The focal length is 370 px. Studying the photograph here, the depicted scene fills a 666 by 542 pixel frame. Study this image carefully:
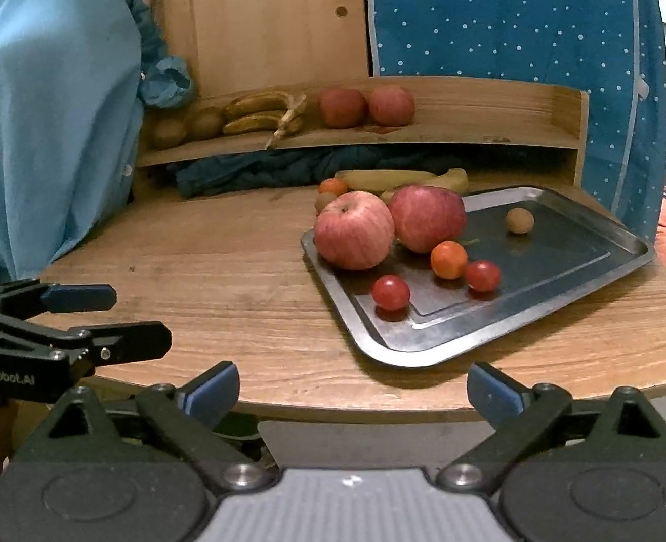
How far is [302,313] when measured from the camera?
0.873 ft

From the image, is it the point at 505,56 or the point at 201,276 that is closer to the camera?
the point at 201,276

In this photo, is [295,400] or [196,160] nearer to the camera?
[295,400]

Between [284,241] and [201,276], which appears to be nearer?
[201,276]

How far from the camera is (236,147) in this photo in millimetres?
492

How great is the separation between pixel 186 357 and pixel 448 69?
21.18 inches

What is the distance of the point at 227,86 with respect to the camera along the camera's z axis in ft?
1.865

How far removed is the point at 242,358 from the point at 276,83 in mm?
487

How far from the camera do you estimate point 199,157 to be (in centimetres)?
50.9

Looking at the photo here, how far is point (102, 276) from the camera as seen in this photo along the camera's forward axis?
13.58 inches

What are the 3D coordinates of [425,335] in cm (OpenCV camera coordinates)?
(5.9, 4.1, 23.2)

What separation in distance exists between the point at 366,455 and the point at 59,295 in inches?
8.90

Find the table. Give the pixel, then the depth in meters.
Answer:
(208, 278), 0.321 meters

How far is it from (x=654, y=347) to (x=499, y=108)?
1.441 ft

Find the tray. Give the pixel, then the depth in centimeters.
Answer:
[577, 248], 29.7 centimeters

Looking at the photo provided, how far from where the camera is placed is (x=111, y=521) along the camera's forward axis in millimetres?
35

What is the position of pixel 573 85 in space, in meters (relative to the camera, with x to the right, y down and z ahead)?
(0.372, -0.293, 0.444)

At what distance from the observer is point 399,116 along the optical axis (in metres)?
0.473

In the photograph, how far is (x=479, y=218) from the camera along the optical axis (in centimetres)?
36.5

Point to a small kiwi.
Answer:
(520, 220)
